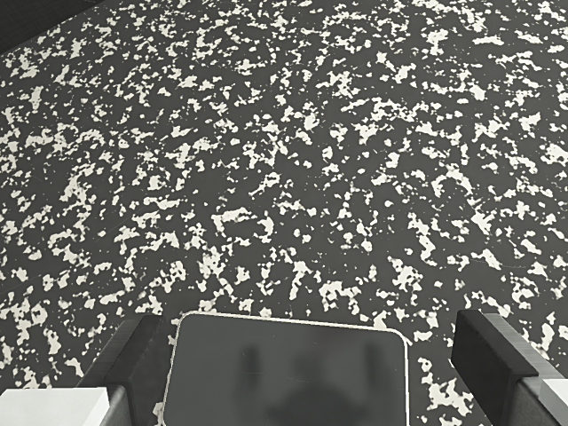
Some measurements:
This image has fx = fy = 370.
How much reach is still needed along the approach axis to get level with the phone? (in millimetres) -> About 79 millimeters along the axis.
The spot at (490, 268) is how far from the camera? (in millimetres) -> 253 millimeters, roughly.
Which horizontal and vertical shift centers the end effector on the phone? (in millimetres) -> Move 9 millimeters to the left and 81 millimeters down to align with the phone.
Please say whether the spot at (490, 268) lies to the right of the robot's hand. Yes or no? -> Yes.
